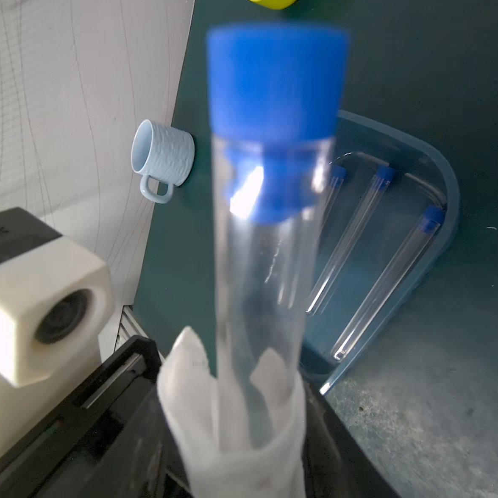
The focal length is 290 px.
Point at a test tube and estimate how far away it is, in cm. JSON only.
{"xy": [418, 239], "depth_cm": 24.4}
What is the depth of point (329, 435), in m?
0.068
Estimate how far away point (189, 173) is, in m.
0.543
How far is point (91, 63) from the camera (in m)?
0.535
